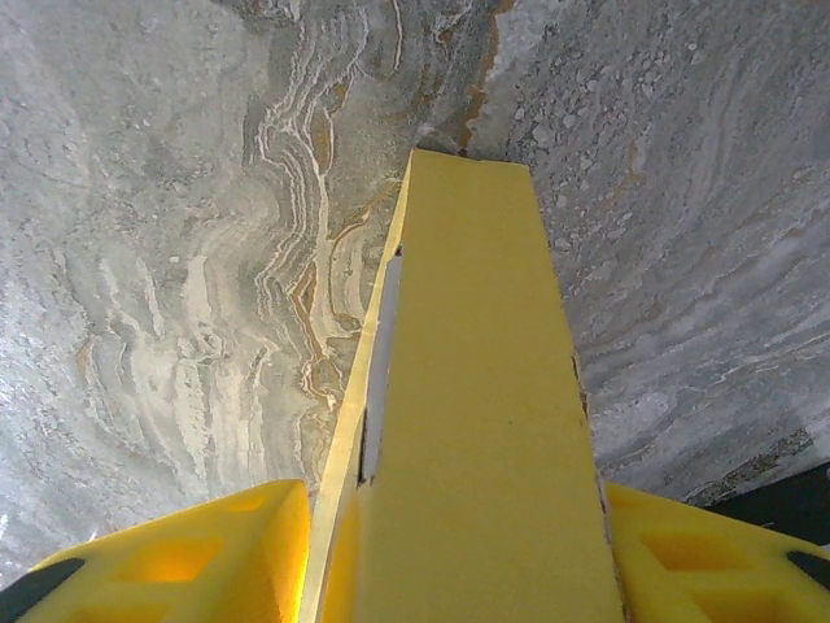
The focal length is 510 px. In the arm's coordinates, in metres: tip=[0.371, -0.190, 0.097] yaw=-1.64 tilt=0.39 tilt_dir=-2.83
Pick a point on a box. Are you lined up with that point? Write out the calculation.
Box: pixel (474, 390)
Spot straight below the gripper: (385, 233)
Gap right in the image ~ 0.008 m
Gap up in the image ~ 0.027 m (measured parallel to the ground, though from here the point appears below the landing spot)
Image right, in the arm's axes = (cos(yaw), sin(yaw)) = (cos(-1.64), sin(-1.64)) = (-0.069, -0.998)
Image up, in the arm's axes = (-sin(yaw), cos(yaw)) = (0.998, -0.069)
Move = gap right * image right + gap up * image up = 0.008 * (-0.069, -0.998) + 0.027 * (0.998, -0.069) = (0.026, -0.010) m
Target = tip + move = (0.371, -0.190) + (0.026, -0.010) = (0.397, -0.200) m
Length of the move = sqrt(0.026**2 + (-0.010)**2) = 0.028 m
Lined up (within 0.02 m)? 0.028 >= 0.02, so no
